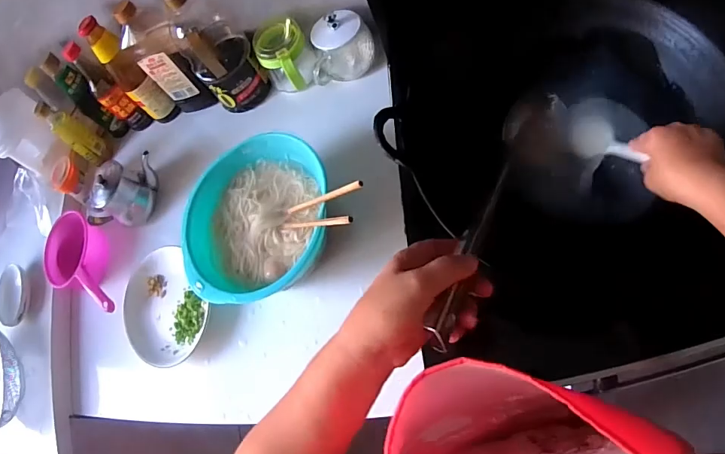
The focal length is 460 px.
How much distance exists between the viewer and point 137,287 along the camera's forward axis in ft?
2.306

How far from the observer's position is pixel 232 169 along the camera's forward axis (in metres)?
0.642

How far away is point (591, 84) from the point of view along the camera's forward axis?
53.1cm

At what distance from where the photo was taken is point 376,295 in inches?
12.84

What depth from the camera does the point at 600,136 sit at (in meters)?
0.499

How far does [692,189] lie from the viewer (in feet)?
1.024

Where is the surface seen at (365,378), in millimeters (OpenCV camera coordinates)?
(-1, 110, 329)

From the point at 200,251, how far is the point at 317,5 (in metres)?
0.406

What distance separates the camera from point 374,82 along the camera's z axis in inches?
28.13

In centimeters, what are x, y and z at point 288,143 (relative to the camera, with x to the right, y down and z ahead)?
(-10.5, -11.4, 63.3)

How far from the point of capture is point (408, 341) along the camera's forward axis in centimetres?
32.6

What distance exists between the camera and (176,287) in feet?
2.259

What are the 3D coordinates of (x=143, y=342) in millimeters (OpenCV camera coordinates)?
(-361, 181, 671)

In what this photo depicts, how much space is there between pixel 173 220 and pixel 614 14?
77.3 centimetres
